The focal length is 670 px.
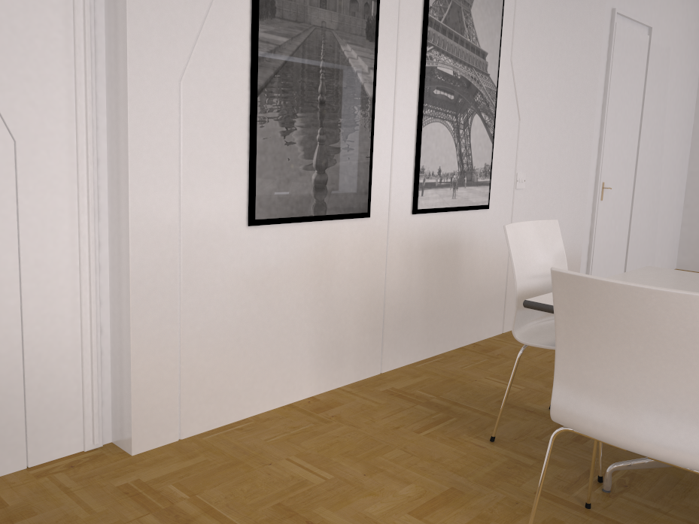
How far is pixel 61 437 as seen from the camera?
257cm

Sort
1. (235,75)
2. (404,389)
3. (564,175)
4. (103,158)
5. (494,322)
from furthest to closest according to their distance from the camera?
(564,175) → (494,322) → (404,389) → (235,75) → (103,158)

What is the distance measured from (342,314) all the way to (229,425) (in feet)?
2.67

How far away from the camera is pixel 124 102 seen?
2.41 meters

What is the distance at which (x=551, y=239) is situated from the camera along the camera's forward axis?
3.08m

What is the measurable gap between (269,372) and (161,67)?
1423mm

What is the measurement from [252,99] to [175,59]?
38 centimetres

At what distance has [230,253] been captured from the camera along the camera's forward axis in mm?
2824

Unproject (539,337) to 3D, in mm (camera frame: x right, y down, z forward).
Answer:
(807, 320, 2850)

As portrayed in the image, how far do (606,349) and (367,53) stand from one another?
78.8 inches

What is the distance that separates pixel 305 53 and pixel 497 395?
1938 mm

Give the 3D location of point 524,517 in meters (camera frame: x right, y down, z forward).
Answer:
(0.60, 0.88, 2.30)

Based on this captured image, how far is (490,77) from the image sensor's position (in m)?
4.03

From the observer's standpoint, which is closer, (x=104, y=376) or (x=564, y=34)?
(x=104, y=376)

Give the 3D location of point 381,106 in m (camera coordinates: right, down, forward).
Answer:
(0.16, -0.79, 3.38)

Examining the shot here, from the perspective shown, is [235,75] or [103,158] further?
[235,75]

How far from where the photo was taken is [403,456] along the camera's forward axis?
2.71 meters

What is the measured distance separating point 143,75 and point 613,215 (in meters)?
4.86

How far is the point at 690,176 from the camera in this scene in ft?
24.6

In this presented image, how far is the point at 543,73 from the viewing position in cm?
453

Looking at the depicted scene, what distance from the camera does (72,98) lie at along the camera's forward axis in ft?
7.90

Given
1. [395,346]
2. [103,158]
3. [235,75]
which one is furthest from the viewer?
[395,346]

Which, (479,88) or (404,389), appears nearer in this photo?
(404,389)
